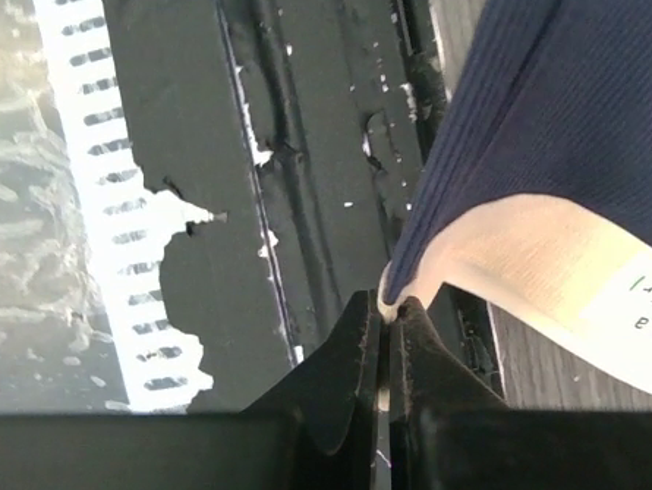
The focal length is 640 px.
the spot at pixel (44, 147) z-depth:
242 mm.
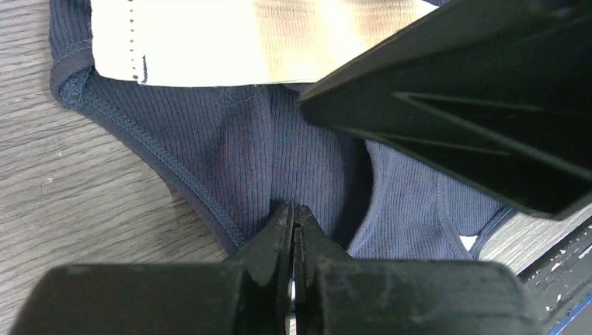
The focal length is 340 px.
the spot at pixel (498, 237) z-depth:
224 mm.
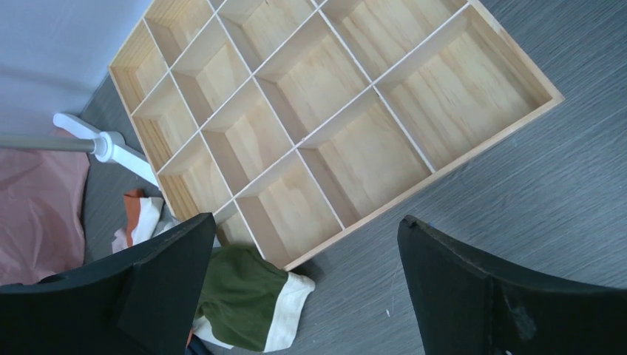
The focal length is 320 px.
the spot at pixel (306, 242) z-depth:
412 mm.
